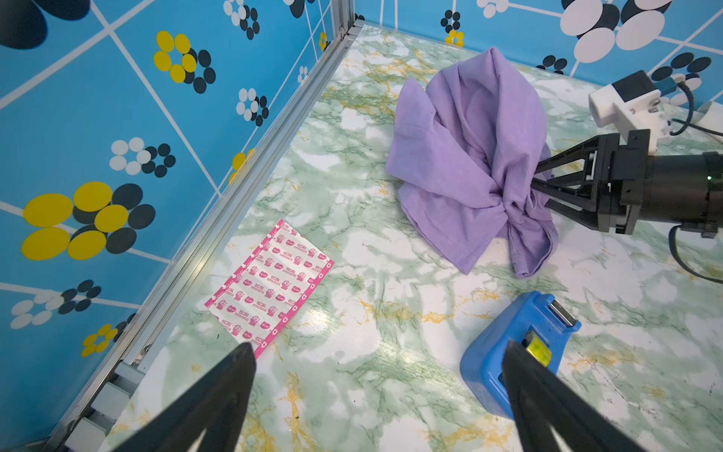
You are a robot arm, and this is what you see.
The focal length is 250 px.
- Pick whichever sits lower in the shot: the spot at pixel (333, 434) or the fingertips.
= the spot at pixel (333, 434)
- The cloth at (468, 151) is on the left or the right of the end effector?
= right
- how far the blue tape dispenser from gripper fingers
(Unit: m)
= 0.232
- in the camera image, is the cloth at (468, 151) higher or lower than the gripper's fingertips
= higher
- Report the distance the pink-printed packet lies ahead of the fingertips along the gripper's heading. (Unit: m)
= 0.164
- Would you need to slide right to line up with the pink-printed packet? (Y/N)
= N
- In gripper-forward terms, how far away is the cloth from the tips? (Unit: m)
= 0.252
